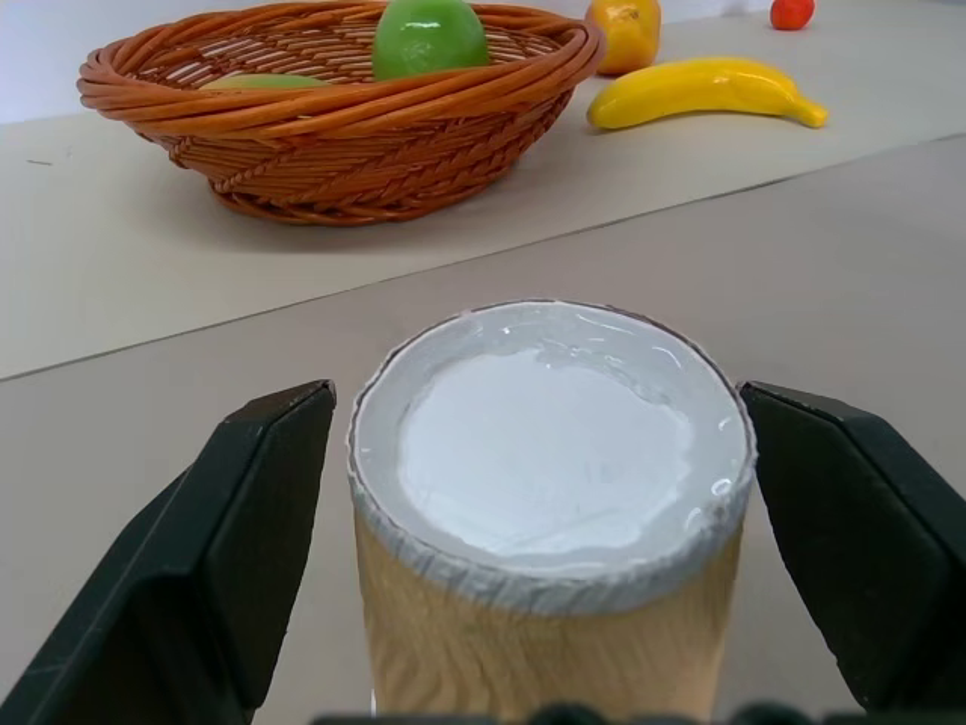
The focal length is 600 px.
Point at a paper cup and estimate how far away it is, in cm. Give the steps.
Location: (551, 453)
Edge pixels: (356, 512), (744, 507)
Span in pixels = √((744 − 356)² + (512 − 507)²) = 388 px
Actual span ≈ 4.5 cm
Depth = focal length × actual span / span in pixels = 600 × 4.5 / 388 = 7.0 cm
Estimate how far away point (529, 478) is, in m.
0.073
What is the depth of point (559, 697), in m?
0.068
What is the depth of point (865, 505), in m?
0.068
